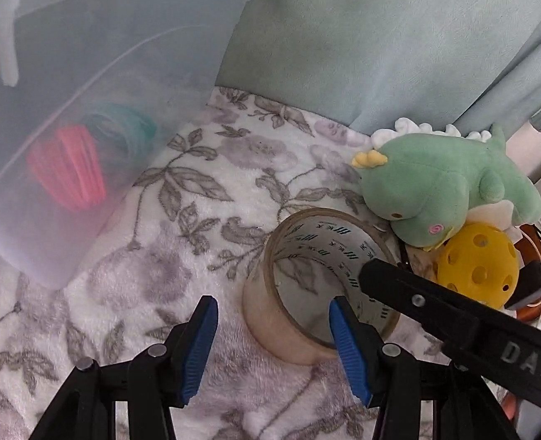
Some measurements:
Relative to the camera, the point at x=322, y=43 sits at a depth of 219 mm.
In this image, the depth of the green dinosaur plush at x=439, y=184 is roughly 165 mm.
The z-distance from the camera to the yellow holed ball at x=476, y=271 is 154 mm.
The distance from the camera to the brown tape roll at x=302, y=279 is 174 mm.
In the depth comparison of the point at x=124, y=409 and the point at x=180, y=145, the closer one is the point at x=124, y=409.
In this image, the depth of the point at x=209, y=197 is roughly 193 mm.
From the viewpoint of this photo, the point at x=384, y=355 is 67 mm away.
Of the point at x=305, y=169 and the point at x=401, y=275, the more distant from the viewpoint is the point at x=305, y=169.
